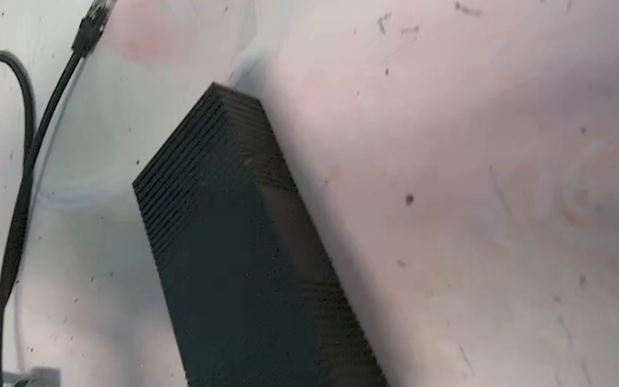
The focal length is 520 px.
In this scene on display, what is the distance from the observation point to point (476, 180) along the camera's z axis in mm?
170

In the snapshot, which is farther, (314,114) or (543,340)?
(314,114)

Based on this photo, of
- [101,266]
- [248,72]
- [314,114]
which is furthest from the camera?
[101,266]

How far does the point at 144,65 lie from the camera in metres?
0.300

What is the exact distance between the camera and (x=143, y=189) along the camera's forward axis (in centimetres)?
23.2

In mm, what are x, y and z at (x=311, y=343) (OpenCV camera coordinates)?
(-1, 43, 164)

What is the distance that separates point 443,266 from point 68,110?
0.293 metres

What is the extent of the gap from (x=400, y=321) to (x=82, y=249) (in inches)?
8.65

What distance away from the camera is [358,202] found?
19.4 cm

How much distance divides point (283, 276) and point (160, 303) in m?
0.107

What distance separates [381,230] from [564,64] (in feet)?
0.229

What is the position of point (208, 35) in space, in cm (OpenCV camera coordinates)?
(-5.3, -7.5, 26.5)

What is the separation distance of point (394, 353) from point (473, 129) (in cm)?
7.1

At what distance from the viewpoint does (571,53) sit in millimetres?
161

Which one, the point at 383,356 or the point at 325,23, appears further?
the point at 325,23

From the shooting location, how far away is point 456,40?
0.182 meters

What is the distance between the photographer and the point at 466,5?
0.596 feet

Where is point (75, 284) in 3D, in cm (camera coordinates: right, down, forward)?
(-14.8, 5.5, 31.2)

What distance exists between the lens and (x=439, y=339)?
6.63 inches

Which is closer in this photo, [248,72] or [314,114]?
[314,114]

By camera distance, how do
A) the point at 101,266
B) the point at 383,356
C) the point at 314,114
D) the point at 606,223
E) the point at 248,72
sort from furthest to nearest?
the point at 101,266, the point at 248,72, the point at 314,114, the point at 383,356, the point at 606,223

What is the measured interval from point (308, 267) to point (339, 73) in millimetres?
74

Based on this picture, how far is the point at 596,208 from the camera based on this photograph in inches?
5.92
